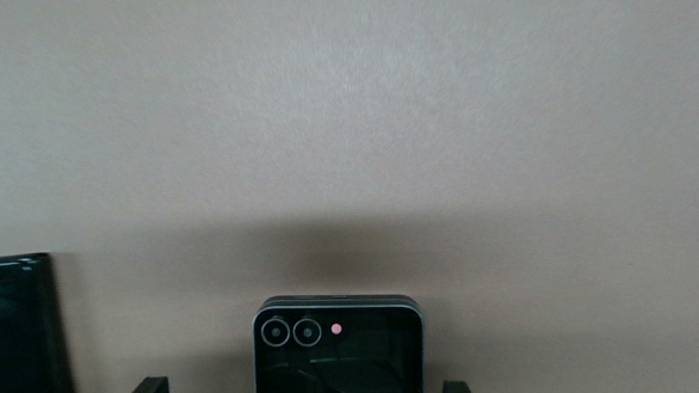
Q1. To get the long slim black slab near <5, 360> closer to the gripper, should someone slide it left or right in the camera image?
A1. right

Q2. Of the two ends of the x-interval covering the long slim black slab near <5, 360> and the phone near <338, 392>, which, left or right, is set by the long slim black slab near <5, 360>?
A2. left

